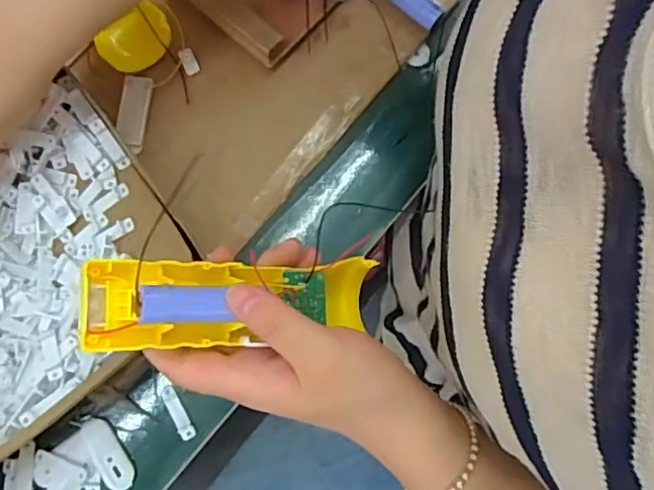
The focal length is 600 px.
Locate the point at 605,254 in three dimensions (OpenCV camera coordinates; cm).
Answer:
(9.8, 0.3, 21.6)

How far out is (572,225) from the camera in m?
0.23

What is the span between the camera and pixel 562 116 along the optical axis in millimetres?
225

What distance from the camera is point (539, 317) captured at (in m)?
0.24

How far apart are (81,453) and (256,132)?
250 mm

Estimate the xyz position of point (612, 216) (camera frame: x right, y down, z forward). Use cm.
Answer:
(9.9, -1.0, 21.3)

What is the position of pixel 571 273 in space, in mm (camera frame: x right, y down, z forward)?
(90, 10, 227)

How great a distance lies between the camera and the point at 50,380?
0.38 meters

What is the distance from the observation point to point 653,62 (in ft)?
0.62

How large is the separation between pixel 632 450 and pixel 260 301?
0.16 meters

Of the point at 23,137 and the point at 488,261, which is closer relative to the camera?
the point at 488,261

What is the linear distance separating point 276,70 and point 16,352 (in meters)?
0.26

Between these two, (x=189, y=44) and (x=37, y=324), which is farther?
(x=189, y=44)

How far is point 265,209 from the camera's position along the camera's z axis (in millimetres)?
436

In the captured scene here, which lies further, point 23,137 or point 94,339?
point 23,137

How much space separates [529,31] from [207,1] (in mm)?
266

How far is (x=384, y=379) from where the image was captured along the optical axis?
0.29 meters

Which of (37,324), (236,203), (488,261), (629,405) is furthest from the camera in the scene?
(236,203)

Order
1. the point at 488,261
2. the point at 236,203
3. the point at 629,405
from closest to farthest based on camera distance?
the point at 629,405 < the point at 488,261 < the point at 236,203

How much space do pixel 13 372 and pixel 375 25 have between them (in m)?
0.35

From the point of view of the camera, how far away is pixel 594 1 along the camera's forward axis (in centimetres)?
21.4

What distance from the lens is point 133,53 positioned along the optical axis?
43.3 cm

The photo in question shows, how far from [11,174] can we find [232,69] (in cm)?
17.2
